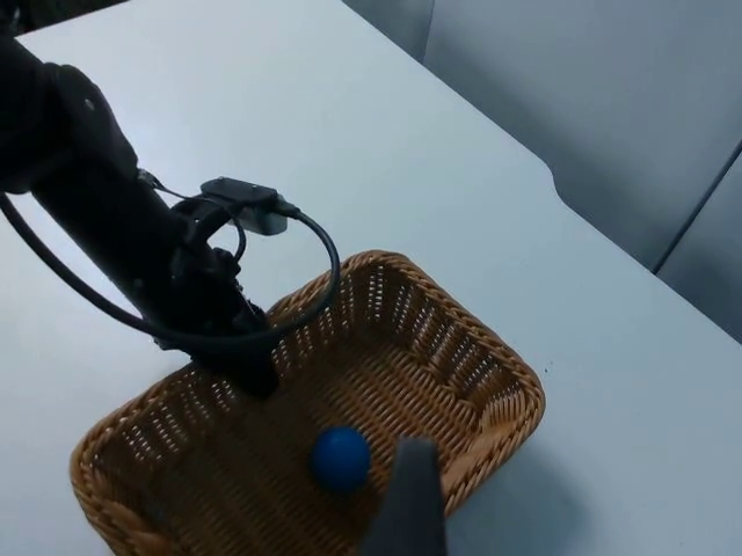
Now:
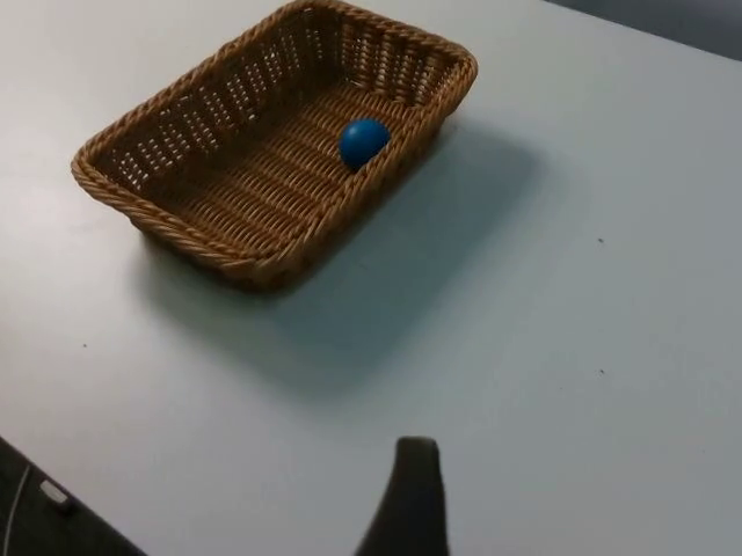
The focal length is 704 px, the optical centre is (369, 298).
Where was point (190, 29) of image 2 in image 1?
hidden
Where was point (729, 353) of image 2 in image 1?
out of view
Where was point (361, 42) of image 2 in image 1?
[425, 314]
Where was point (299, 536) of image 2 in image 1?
out of view
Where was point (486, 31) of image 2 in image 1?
[567, 295]
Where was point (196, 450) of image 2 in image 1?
out of view
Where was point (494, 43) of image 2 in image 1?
[573, 315]
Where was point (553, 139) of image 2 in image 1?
[611, 482]
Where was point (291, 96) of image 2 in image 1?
[338, 350]
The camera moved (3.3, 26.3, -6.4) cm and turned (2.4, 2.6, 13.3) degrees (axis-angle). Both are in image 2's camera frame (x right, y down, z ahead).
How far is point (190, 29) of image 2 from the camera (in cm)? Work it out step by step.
In image 1: hidden, so can't triangulate
Depth by eye ≈ 74.8 cm
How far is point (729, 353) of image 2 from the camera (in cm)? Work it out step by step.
In image 1: out of view, so can't triangulate
Depth by eye ≈ 47.3 cm
